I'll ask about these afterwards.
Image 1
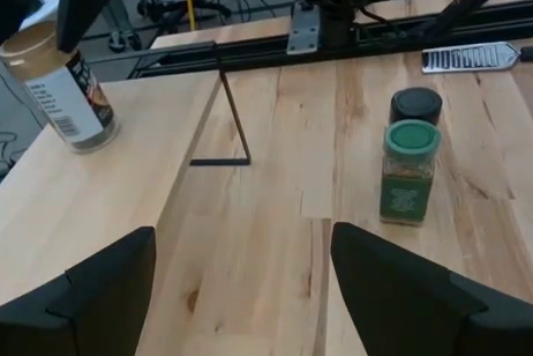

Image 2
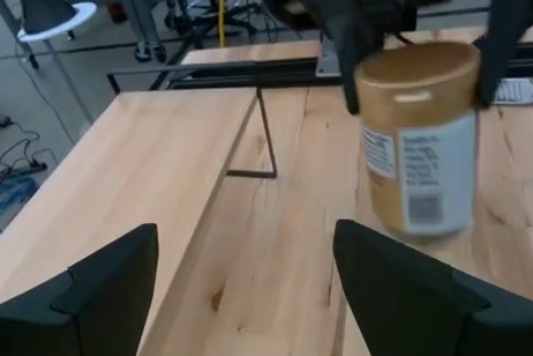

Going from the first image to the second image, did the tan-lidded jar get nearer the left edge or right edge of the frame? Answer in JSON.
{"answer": "right edge"}
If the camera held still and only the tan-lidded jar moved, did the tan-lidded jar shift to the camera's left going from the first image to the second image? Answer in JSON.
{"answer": "no"}
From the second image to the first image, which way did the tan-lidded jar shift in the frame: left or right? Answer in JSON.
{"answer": "left"}
